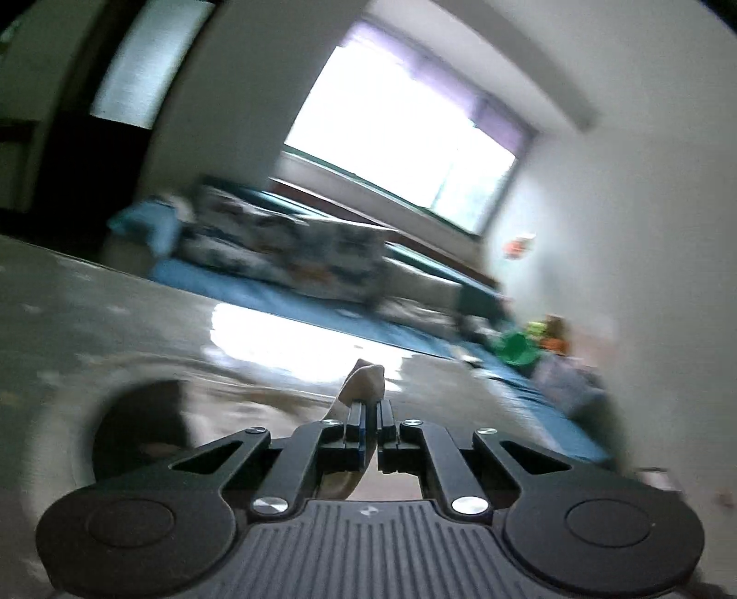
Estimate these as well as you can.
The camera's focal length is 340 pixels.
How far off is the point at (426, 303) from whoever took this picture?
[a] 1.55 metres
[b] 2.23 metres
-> [b]
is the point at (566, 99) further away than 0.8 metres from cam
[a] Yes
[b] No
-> [a]
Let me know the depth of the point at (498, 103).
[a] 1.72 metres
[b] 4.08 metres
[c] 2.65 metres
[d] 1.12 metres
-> [c]
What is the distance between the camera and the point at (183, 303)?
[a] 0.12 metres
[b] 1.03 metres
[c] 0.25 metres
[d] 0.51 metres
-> [d]
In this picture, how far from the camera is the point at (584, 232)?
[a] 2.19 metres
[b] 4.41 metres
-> [a]
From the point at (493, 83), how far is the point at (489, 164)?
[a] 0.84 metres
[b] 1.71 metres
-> [a]
